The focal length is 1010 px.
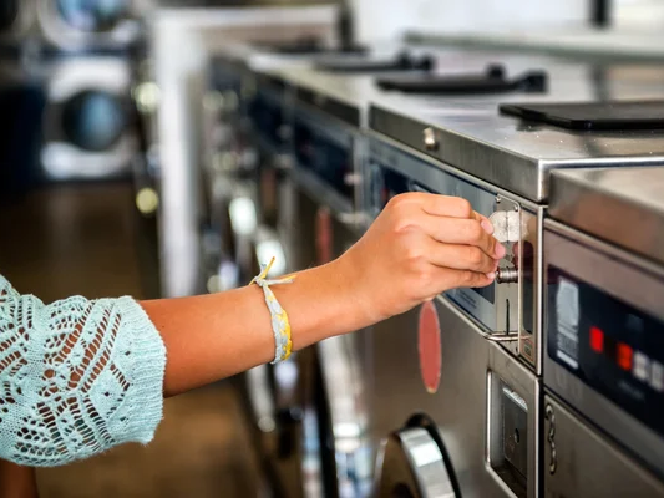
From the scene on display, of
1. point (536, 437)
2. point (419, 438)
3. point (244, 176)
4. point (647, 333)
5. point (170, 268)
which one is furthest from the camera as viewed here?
point (170, 268)

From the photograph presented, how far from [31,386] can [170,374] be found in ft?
0.40

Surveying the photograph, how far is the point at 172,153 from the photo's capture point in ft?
13.1

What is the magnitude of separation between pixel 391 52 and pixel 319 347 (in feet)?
4.79

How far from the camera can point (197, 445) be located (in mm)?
2933

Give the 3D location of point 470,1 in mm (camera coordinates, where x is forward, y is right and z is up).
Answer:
(3742, 511, 914)

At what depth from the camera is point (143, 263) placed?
185 inches

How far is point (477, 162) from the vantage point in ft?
3.17

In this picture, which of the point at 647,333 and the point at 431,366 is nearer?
the point at 647,333

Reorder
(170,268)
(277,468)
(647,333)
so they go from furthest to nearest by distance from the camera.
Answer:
(170,268)
(277,468)
(647,333)

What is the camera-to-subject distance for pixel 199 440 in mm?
2972

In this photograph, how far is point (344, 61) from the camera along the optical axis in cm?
261

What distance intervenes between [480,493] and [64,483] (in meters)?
1.91

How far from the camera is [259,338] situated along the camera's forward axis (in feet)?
3.04

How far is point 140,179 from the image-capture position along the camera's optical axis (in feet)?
15.5

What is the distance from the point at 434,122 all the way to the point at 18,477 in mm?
671

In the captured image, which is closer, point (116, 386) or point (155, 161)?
point (116, 386)

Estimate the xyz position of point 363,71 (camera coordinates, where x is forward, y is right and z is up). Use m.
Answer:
(2.25, 0.07, 0.39)

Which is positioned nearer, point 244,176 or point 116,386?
point 116,386

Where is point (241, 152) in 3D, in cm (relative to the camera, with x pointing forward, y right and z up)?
(325, -29, 31)

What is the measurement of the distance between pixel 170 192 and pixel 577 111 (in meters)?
3.06

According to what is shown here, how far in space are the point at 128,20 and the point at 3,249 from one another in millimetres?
2069

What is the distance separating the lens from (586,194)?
0.73 meters
